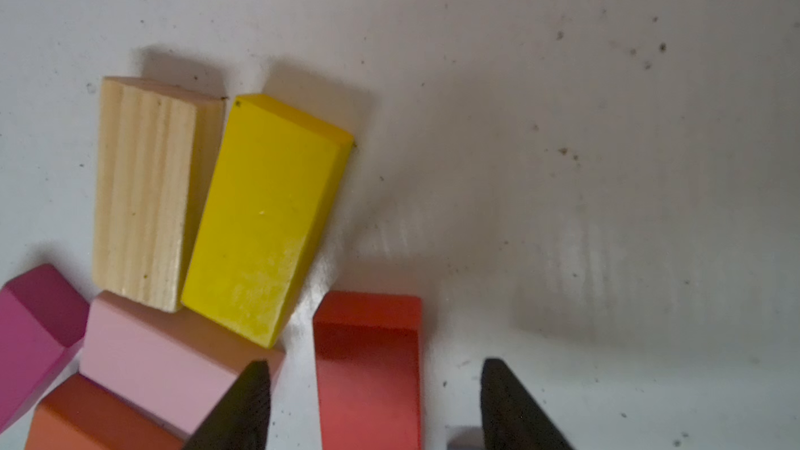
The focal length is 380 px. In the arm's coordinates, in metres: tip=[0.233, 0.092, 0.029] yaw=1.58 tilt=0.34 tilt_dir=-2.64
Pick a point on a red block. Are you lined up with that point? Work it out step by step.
Red block: pixel (368, 399)
Spot straight below the gripper: (377, 355)
Gap right in the picture: about -0.003 m
Gap up in the picture: about -0.016 m
Picture right, in the arm's axes = (cos(yaw), sin(yaw)) = (cos(1.58), sin(1.58)) = (-0.009, 1.000)
Picture up, in the arm's axes = (-sin(yaw), cos(yaw)) = (-1.000, -0.009)
Move = gap right * picture right + gap up * picture up = -0.003 * (-0.009, 1.000) + (-0.016) * (-1.000, -0.009) = (0.016, -0.003) m
Target = tip + move = (0.233, 0.092) + (0.016, -0.003) = (0.249, 0.089) m
Length of the move = sqrt(0.016^2 + (-0.003)^2) = 0.016 m
Lined up (within 0.02 m)? 0.016 < 0.02, so yes
